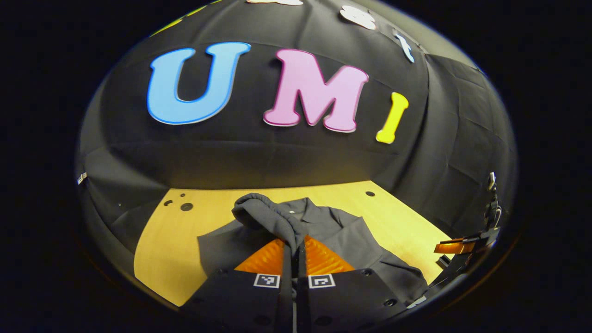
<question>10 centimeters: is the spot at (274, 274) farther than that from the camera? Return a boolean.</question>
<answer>false</answer>
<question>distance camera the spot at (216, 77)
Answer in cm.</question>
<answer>It's 29.4 centimeters away.</answer>
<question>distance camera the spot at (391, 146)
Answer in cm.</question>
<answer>About 69.1 centimeters.</answer>
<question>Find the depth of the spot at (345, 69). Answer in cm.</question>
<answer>It's 38.6 centimeters away.</answer>
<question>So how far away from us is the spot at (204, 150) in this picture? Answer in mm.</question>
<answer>Looks like 429 millimeters.</answer>
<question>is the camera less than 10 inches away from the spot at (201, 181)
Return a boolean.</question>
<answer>false</answer>
